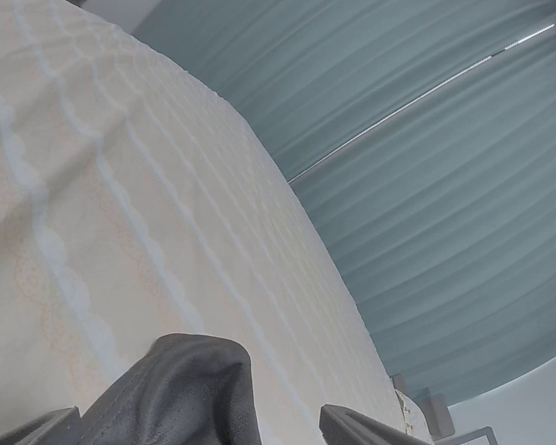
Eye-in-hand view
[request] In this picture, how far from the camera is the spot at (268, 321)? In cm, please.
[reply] 28
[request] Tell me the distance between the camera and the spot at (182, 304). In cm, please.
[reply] 17
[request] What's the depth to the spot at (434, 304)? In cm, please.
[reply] 138
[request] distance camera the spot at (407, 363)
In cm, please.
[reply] 144
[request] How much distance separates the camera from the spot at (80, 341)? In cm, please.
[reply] 9
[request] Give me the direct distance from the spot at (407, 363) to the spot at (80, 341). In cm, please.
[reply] 180
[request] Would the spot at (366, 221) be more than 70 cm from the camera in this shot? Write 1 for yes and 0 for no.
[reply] 1
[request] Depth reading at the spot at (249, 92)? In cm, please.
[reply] 152
